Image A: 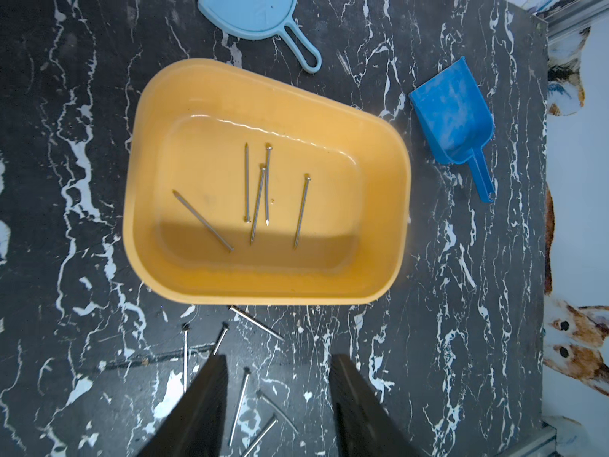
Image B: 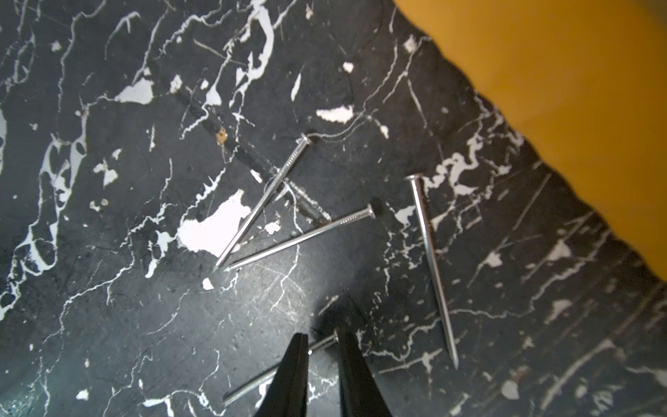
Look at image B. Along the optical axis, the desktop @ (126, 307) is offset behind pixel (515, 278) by 3.7 centimetres.
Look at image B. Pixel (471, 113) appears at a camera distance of 8.9 centimetres.
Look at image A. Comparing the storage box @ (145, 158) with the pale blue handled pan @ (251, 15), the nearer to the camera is the storage box.
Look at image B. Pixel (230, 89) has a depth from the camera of 10.7 centimetres.
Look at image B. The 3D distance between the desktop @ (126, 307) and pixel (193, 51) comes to 12.8 centimetres.
